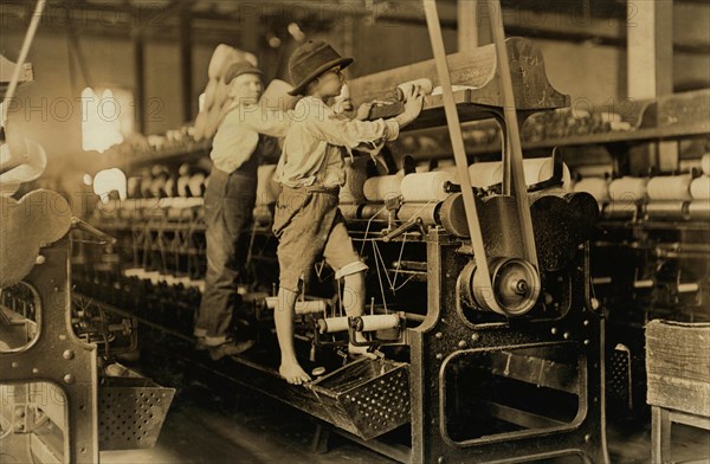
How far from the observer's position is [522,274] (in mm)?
3242

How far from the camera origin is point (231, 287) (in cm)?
448

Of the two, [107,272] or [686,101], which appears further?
[107,272]

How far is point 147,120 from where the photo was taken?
5.99 meters

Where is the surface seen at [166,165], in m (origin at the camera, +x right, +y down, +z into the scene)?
(-1.38, -0.49, 6.34)

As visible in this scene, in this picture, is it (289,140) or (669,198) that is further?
(669,198)

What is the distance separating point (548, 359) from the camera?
4.46m

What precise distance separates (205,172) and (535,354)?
2.71m

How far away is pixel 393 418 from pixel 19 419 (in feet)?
5.60

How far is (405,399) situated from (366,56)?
3.86 meters

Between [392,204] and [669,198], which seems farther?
[669,198]

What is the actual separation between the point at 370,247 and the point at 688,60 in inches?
152

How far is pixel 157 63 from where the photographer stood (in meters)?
9.26

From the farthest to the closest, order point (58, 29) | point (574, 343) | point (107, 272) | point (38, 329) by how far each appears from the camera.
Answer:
point (107, 272) > point (58, 29) > point (574, 343) > point (38, 329)

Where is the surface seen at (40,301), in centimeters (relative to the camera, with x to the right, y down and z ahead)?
(-109, 24, 301)

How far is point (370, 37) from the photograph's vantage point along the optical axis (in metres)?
6.80

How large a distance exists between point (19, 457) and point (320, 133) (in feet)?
6.57

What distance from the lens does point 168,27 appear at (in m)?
7.89

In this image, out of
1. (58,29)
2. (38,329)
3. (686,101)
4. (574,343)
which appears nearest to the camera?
(38,329)

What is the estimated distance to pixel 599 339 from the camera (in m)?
3.61

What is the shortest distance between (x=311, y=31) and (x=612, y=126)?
248cm

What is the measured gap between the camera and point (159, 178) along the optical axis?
606cm

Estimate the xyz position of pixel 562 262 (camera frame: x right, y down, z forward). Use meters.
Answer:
(0.83, 0.12, 3.44)
